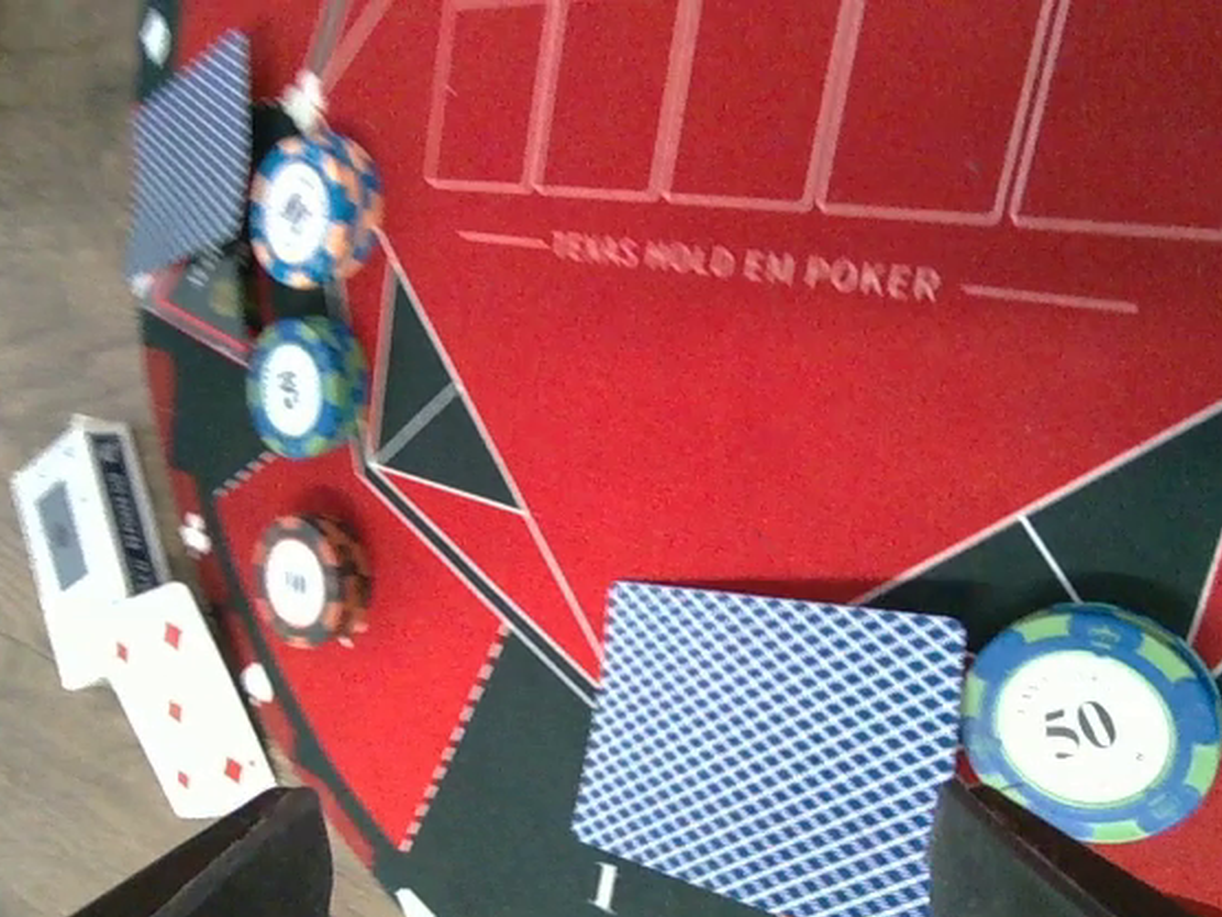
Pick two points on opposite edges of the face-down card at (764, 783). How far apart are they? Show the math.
Actual span ≈ 6.2 cm
Endpoints: (749, 906), (787, 599)
Span in the image = sqrt((787 - 749)^2 + (906 - 599)^2) = 309 px
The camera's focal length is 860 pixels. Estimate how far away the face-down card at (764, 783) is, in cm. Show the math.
Distance = focal length * actual span / span in the image = 860 * 6.2 / 309 = 17.3 cm
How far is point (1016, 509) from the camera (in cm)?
15.8
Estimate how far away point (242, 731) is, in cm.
29.9
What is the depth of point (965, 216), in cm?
15.8
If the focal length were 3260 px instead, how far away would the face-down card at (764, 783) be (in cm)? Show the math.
Distance = focal length * actual span / span in the image = 3260 * 6.2 / 309 = 65.4 cm
